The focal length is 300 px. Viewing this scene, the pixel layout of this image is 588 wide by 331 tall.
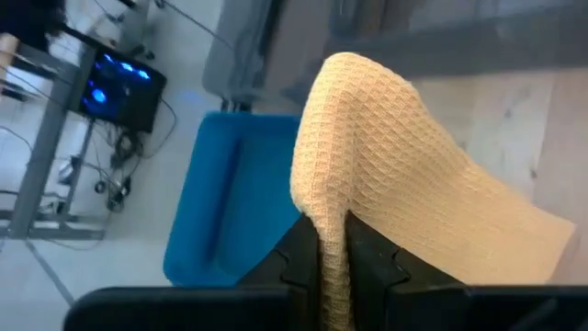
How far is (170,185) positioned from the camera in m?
1.897

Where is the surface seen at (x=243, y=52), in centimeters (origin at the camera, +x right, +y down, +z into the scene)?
(-6.4, -14.0, 35.8)

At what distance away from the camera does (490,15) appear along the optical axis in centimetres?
24.6

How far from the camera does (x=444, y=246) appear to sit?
121mm

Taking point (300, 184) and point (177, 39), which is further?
point (177, 39)

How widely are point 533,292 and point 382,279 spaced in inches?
1.17

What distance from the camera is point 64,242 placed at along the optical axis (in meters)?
2.629

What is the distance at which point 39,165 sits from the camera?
1.916m

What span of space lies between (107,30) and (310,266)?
3572 mm

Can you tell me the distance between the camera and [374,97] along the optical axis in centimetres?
10.2

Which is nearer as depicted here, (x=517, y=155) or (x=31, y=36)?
(x=517, y=155)

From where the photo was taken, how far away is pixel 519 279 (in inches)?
5.37

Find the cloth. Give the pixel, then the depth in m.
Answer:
(403, 184), 0.109 m

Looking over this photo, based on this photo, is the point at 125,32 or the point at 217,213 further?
the point at 125,32

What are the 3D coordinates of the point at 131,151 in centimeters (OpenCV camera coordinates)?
(-126.9, -13.6, 228.1)

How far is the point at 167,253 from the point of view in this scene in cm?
31.4

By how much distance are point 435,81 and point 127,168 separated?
2467mm

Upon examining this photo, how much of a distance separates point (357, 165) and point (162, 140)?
220.2cm
